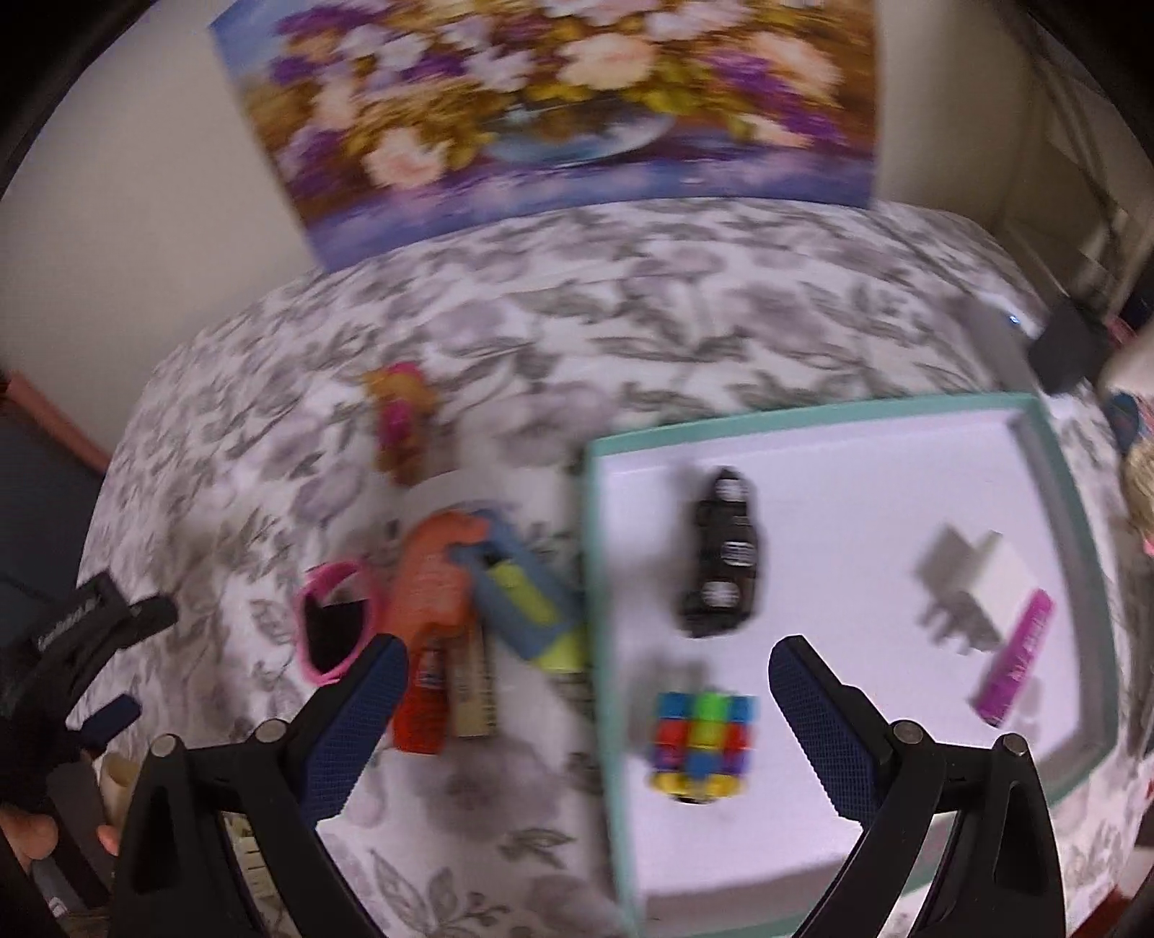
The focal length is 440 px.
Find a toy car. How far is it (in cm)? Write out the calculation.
Position in the image: (725, 555)
Edges: (695, 549), (759, 559)
Apparent size = sqrt((759 - 695)**2 + (559 - 549)**2) = 65 px
Actual size ~ 2.7 cm
Distance = focal length * actual size / apparent size = 440 * 2.7 / 65 = 18.3 cm
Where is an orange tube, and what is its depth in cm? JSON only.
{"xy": [426, 613], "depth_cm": 16.5}
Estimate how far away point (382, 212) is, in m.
0.344
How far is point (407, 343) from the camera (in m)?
0.286
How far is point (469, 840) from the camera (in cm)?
16.6
